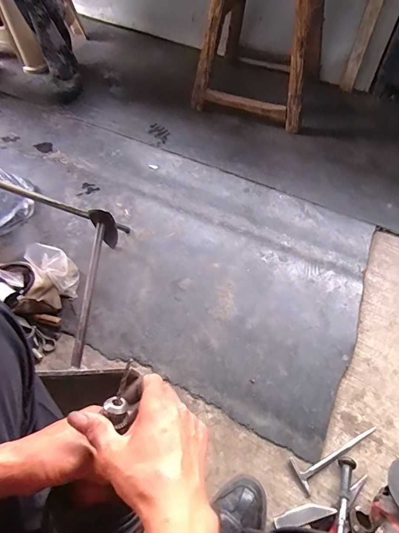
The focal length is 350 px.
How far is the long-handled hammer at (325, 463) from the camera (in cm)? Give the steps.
Opposite edges: (373, 426), (306, 495)
Physical size across the line of sight ≈ 19.2 cm
Size in pixels = √((373 − 306)² + (495 − 426)²) = 96 px
Distance from the camera = focal length × physical size / size in pixels = 350 × 19.2 / 96 = 70.0 cm
